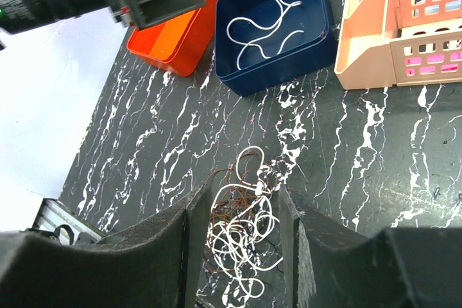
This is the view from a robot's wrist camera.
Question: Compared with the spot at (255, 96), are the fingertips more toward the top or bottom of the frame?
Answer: Bottom.

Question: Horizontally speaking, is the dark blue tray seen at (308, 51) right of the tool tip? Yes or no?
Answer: Yes.

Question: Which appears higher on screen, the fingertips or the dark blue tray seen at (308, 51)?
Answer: The dark blue tray seen at (308, 51).

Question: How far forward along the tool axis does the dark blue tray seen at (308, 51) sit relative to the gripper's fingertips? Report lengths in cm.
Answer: Approximately 26.8cm.

